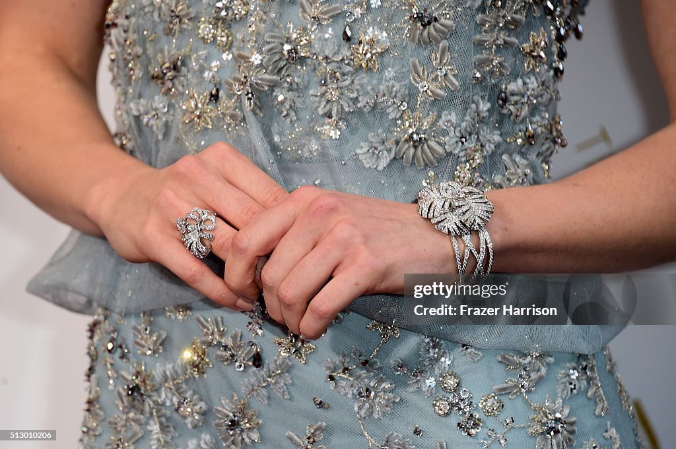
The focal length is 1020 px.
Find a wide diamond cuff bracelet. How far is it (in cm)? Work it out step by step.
Position in the image: (461, 221)
Edges: (439, 182), (488, 273)
Apparent size = sqrt((488 - 439)^2 + (273 - 182)^2) = 103 px
Actual size: about 6.6 cm
Depth = focal length * actual size / apparent size = 1020 * 6.6 / 103 = 65.4 cm
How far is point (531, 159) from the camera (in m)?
0.769
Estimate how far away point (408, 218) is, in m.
0.656
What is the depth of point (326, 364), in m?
0.716
